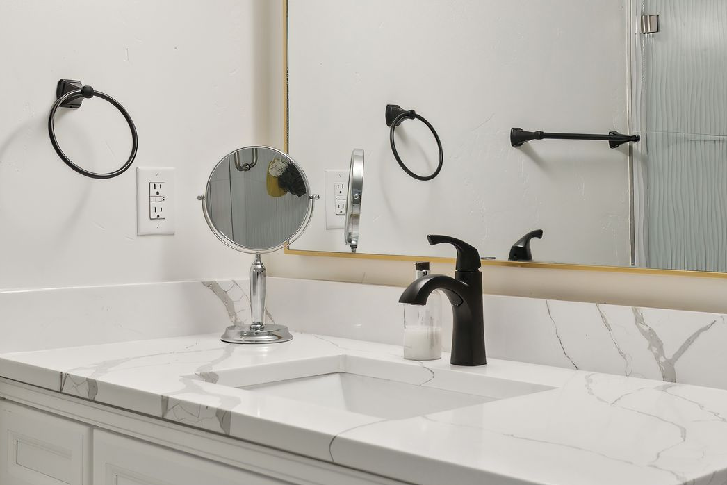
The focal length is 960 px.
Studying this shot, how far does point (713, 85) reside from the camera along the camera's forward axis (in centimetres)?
137

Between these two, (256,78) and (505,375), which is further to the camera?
(256,78)

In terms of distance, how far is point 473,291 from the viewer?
5.20 ft

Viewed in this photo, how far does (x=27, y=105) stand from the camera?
5.95ft

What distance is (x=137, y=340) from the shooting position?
1934 mm

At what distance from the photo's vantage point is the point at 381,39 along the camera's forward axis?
1917 mm

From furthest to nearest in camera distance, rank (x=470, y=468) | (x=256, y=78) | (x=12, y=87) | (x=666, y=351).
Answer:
(x=256, y=78) → (x=12, y=87) → (x=666, y=351) → (x=470, y=468)

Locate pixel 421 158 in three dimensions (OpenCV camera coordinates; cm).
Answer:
(11, -16, 185)

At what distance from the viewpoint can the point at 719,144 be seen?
137cm

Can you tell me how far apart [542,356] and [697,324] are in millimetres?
291

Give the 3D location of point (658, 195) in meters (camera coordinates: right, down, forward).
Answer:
(0.45, -0.07, 1.44)

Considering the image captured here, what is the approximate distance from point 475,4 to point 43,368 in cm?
98

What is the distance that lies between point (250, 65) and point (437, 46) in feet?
1.73

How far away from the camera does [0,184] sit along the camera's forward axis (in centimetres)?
179

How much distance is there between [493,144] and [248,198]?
53cm

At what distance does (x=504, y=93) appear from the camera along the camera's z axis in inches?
66.4

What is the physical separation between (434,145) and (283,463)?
805mm

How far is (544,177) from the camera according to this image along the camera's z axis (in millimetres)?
1620

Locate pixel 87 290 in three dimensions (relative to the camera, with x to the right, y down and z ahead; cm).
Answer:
(-53, 9, 188)

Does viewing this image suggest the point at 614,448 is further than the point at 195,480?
No

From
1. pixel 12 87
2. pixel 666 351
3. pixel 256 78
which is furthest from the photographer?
pixel 256 78

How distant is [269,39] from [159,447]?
1079 mm

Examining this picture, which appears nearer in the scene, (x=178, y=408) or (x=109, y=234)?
(x=178, y=408)
